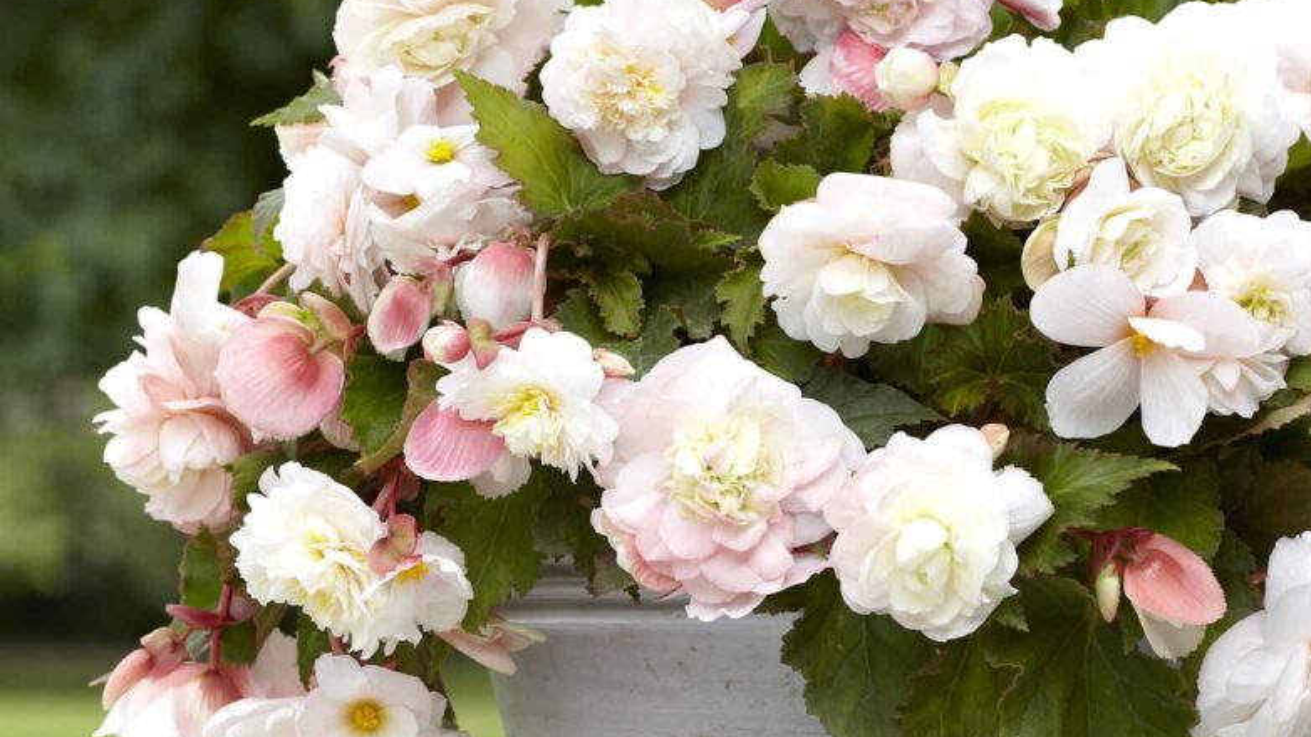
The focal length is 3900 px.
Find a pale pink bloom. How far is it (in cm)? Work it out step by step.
Position in the image: (720, 479)
Edges: (713, 617), (726, 342)
Span in pixels = √((726 − 713)² + (617 − 342)²) = 275 px
Real span ≈ 8.3 cm
Distance = focal length × real span ÷ span in pixels = 3900 × 8.3 ÷ 275 = 117.7 cm
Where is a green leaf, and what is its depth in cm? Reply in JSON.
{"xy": [1090, 732], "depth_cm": 120.7}
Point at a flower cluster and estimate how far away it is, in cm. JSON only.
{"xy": [850, 349], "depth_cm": 121.3}
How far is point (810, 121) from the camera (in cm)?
127.2
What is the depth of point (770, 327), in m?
1.233
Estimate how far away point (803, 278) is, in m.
1.195
